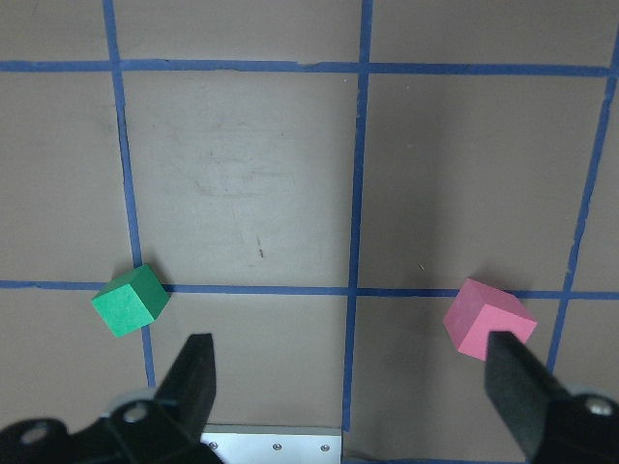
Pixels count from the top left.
Question: How far in the gripper's pointing direction does the green cube at 133,299 lie beyond the fingertips? A rough figure will do. Answer in a sentence.
Answer: Projected onto the approach axis, the distance from the fingertips to the green cube at 133,299 comes to 278 mm.

Question: need to line the fingers up with the pink cube at 482,309, which way, left or right? Answer in a sentence.
Answer: The lateral correction needed for the pink cube at 482,309 is to the right.

Question: At what distance from the camera does the pink cube at 482,309 appear? A rough figure will do. Answer in a sentence.
Answer: Relative to the camera, the pink cube at 482,309 sits at a depth of 448 mm.

Question: Is the green cube at 133,299 to your left, gripper-wise? True or false?
Answer: True.

